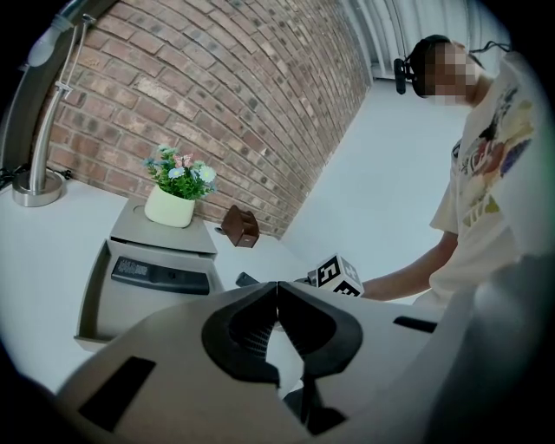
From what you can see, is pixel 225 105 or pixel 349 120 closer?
pixel 225 105

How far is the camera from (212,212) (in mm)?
552

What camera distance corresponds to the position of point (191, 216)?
0.326 metres

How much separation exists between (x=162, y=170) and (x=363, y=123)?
52.82 inches

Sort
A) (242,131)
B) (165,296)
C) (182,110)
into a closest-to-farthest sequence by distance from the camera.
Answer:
(165,296)
(182,110)
(242,131)

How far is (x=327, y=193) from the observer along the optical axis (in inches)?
35.50

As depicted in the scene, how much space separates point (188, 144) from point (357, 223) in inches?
36.87

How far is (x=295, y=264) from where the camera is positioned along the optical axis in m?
0.683

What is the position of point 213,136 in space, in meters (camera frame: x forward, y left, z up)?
(0.403, 0.222, 0.301)

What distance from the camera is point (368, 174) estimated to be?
2.489 ft

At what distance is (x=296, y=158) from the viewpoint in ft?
2.342

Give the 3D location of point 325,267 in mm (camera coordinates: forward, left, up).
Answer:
(240, -98, -93)

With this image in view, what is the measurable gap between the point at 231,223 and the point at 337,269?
453mm

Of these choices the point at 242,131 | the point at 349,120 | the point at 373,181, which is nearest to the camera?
the point at 242,131

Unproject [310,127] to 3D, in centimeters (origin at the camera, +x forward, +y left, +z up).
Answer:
(65.7, -20.0, 53.2)

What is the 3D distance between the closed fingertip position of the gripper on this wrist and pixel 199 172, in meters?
0.257

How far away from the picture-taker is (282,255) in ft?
2.330

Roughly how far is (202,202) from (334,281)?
530mm

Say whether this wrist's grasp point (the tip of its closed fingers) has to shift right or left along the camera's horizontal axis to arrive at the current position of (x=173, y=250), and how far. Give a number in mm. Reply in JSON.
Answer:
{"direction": "left", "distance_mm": 231}

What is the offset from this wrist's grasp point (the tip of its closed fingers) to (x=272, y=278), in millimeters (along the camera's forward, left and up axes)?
(330, 18, -154)

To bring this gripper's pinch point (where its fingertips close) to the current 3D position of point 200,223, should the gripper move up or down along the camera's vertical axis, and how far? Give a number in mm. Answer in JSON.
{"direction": "up", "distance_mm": 42}

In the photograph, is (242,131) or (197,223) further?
(242,131)

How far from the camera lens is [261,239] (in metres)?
0.748

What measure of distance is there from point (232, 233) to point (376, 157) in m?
1.036

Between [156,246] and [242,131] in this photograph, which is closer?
[156,246]

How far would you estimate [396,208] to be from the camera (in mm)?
622

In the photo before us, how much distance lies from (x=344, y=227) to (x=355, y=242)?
11.7 centimetres
